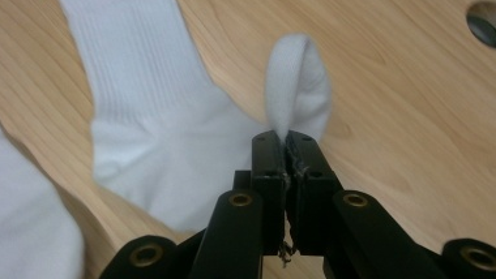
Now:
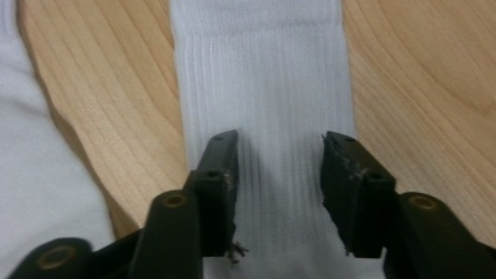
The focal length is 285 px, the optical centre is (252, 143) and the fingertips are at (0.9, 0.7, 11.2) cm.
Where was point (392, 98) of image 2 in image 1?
[243, 92]
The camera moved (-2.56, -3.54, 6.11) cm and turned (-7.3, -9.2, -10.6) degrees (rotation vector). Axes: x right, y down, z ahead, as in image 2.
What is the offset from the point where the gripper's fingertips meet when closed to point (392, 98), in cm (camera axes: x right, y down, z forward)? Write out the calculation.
Same point in image 1: (243, 92)
Lens distortion: small
Without the rotation = (243, 92) rotated by (7.3, 9.2, 10.6) degrees = (303, 56)
Shift in x = 303 − 392 = -89 px
Pixels from centre = 303 − 252 = 51 px
Depth = (focal length × move right − pixels from centre × move ahead) ÷ shift = (285 × (-2.56) − 51 × 6.11) ÷ (-89) = (-729.6 − 311.61) ÷ (-89) = -1041.21 ÷ (-89) = 11.7 cm
Right of the camera = (x − centre x) × depth ÷ focal length = (392 − 252) × 11.7 ÷ 285 = 5.7 cm
Down from the camera = (y − centre y) × depth ÷ focal length = (98 − 143) × 11.7 ÷ 285 = -1.8 cm
Offset = (right, down, depth) − fingertips = (5.7, -1.8, 11.7) − (0.9, 0.7, 11.2) = (4.8, -2.5, 0.5) cm
Is that point where the fingertips would close? no
